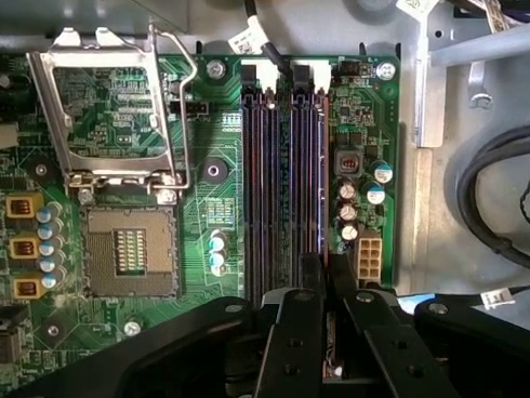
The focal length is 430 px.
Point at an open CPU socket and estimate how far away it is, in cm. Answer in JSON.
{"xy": [128, 246], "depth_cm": 18.9}
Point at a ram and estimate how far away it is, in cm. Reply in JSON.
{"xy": [321, 175], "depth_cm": 17.5}
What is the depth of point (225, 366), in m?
0.104
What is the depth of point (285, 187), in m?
0.178
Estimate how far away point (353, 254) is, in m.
0.185
